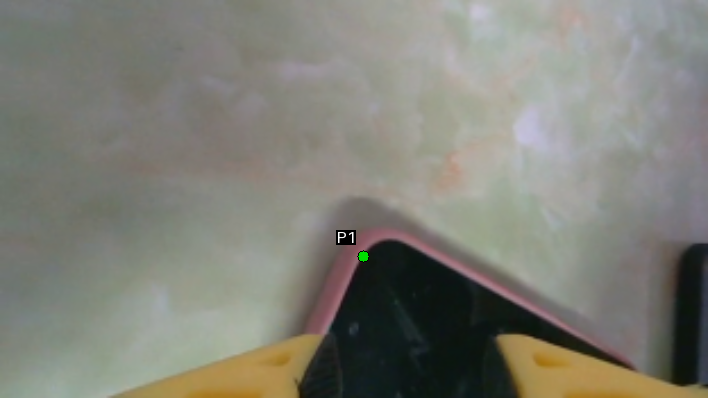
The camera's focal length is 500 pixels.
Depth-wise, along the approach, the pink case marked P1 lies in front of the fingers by 4 cm.
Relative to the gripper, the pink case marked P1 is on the left.
